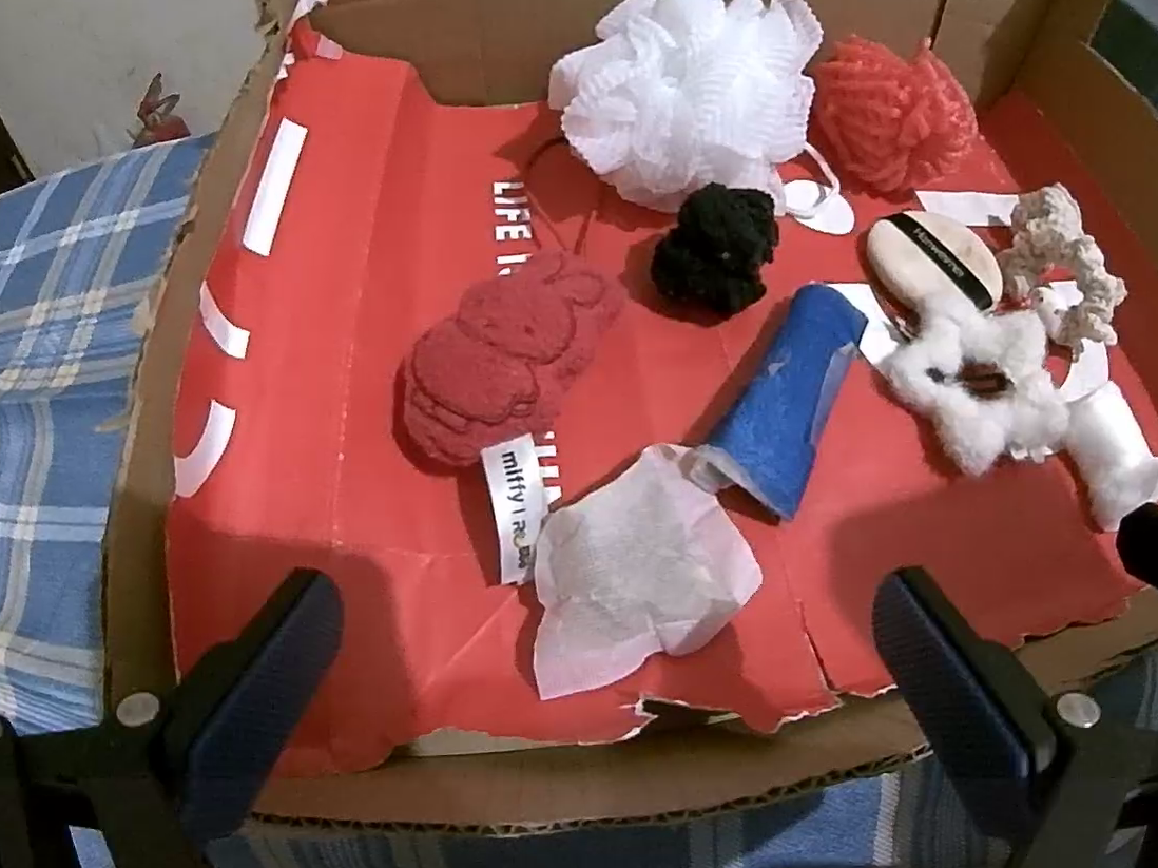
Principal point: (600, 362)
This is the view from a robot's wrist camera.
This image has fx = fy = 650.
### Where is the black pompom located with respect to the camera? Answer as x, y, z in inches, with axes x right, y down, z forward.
[1.2, -1.5, 7.2]

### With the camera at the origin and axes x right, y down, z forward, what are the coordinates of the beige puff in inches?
[4.5, -1.7, 8.3]

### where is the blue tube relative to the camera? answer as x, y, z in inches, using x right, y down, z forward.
[1.9, 0.3, 6.6]

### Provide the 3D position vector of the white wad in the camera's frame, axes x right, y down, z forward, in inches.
[6.7, 0.9, 6.5]

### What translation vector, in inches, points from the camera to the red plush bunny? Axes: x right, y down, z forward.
[-1.0, -0.2, 6.2]

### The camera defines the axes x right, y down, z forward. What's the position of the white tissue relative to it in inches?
[0.2, 1.8, 5.7]

